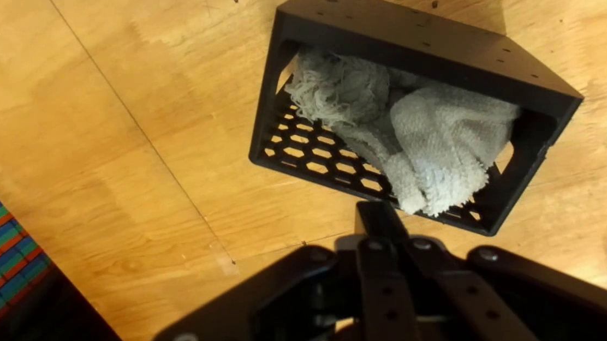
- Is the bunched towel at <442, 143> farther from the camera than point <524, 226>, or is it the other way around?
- Point <524, 226>
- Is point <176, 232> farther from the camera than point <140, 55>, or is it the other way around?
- Point <176, 232>
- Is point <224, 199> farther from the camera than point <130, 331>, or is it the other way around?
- Point <130, 331>
